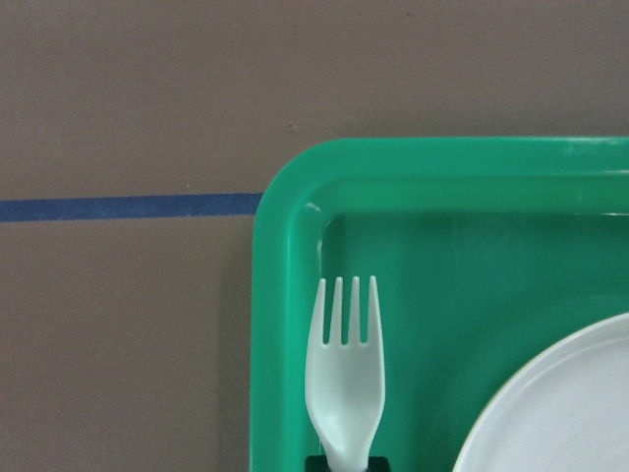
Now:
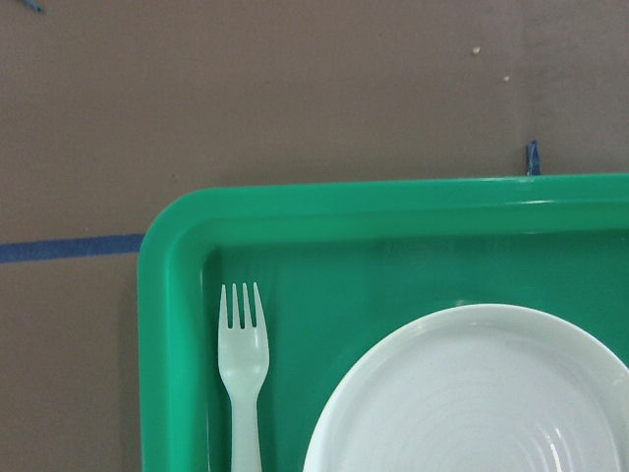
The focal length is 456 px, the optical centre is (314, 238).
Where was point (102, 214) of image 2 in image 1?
[206, 169]
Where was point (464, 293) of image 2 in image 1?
out of view
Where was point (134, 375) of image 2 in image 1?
[235, 359]
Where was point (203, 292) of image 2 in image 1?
[321, 268]
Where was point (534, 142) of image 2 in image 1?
out of view
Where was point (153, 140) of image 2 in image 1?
[268, 81]
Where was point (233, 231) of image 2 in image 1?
[366, 195]
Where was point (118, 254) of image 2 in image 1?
[223, 216]
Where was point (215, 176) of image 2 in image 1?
[340, 128]
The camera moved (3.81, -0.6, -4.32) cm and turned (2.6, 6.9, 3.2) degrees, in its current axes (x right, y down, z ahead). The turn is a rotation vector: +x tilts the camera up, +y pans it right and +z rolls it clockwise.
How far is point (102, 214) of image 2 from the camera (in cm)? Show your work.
In image 1: (206, 169)
Lens distortion: small
With the camera's turn undone = (206, 169) rotated by (-2.6, -6.9, -3.2) degrees = (144, 196)
Shift in x = 144 - 102 = 42 px
Pixels from centre = 144 - 314 = -170 px
Depth = (focal length × move right - pixels from centre × move ahead) / shift = (456 × 3.81 - (-170) × (-4.32)) / 42 = (1737.36 - 734.4) / 42 = 1002.96 / 42 = 23.9 cm
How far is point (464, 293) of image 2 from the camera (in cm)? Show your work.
In image 1: out of view, so can't triangulate
Estimated depth ≈ 24.8 cm
